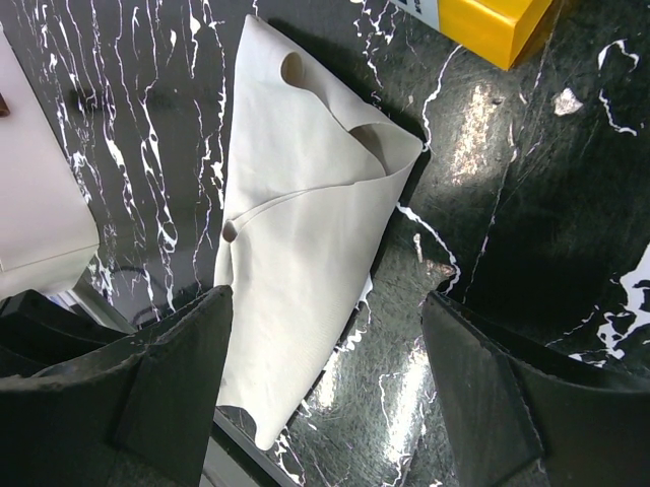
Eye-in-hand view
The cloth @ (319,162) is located 5 centimeters from the end effector's fingertips.
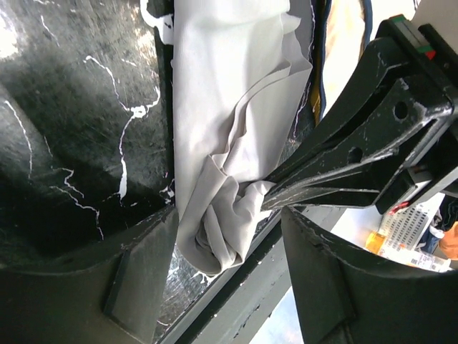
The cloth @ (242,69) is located 8 centimeters from the end effector's fingertips.
